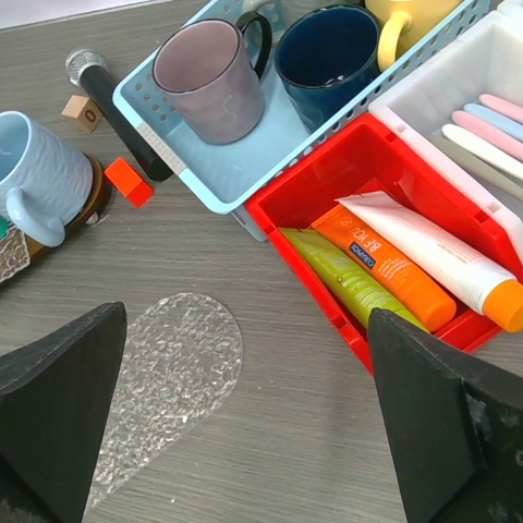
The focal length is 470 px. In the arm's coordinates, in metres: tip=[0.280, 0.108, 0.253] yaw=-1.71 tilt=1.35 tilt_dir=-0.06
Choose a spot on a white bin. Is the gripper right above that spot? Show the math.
White bin: pixel (485, 65)
Where the gripper would land: (360, 417)
Gap right in the image ≈ 0.135 m
Gap up in the image ≈ 0.259 m
Image right, in the arm's axes = (cos(yaw), sin(yaw)) = (cos(-1.71), sin(-1.71)) = (-0.139, -0.990)
Image up, in the arm's axes = (-sin(yaw), cos(yaw)) = (0.990, -0.139)
Move = gap right × image right + gap up × image up = 0.135 × (-0.139, -0.990) + 0.259 × (0.990, -0.139) = (0.238, -0.170) m
New position = tip + move = (0.280, 0.108) + (0.238, -0.170) = (0.518, -0.062) m
Distance to move = √(0.238² + (-0.170)²) = 0.292 m
Lined up (within 0.02 m)? 0.292 ≥ 0.02, so no
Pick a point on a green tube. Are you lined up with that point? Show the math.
Green tube: pixel (338, 278)
Where the gripper would land: (360, 417)
Gap right in the image ≈ 0.003 m
Gap up in the image ≈ 0.087 m
Image right, in the arm's axes = (cos(yaw), sin(yaw)) = (cos(-1.71), sin(-1.71)) = (-0.139, -0.990)
Image up, in the arm's axes = (-sin(yaw), cos(yaw)) = (0.990, -0.139)
Move = gap right × image right + gap up × image up = 0.003 × (-0.139, -0.990) + 0.087 × (0.990, -0.139) = (0.086, -0.015) m
New position = tip + move = (0.280, 0.108) + (0.086, -0.015) = (0.366, 0.093) m
Distance to move = √(0.086² + (-0.015)²) = 0.087 m
Lined up (within 0.02 m)? 0.087 ≥ 0.02, so no
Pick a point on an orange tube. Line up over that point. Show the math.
Orange tube: pixel (381, 267)
Where the gripper would land: (360, 417)
Gap right in the image ≈ 0.033 m
Gap up in the image ≈ 0.097 m
Image right, in the arm's axes = (cos(yaw), sin(yaw)) = (cos(-1.71), sin(-1.71)) = (-0.139, -0.990)
Image up, in the arm's axes = (-sin(yaw), cos(yaw)) = (0.990, -0.139)
Move = gap right × image right + gap up × image up = 0.033 × (-0.139, -0.990) + 0.097 × (0.990, -0.139) = (0.091, -0.046) m
New position = tip + move = (0.280, 0.108) + (0.091, -0.046) = (0.371, 0.062) m
Distance to move = √(0.091² + (-0.046)²) = 0.102 m
Lined up before moving (within 0.02 m)? 0.102 ≥ 0.02, so no
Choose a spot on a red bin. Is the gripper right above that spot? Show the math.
Red bin: pixel (300, 191)
Where the gripper would land: (360, 417)
Gap right in the image ≈ -0.021 m
Gap up in the image ≈ 0.167 m
Image right, in the arm's axes = (cos(yaw), sin(yaw)) = (cos(-1.71), sin(-1.71)) = (-0.139, -0.990)
Image up, in the arm's axes = (-sin(yaw), cos(yaw)) = (0.990, -0.139)
Move = gap right × image right + gap up × image up = -0.021 × (-0.139, -0.990) + 0.167 × (0.990, -0.139) = (0.168, -0.002) m
New position = tip + move = (0.280, 0.108) + (0.168, -0.002) = (0.448, 0.106) m
Distance to move = √(0.168² + (-0.002)²) = 0.168 m
Lined up (within 0.02 m)? 0.168 ≥ 0.02, so no
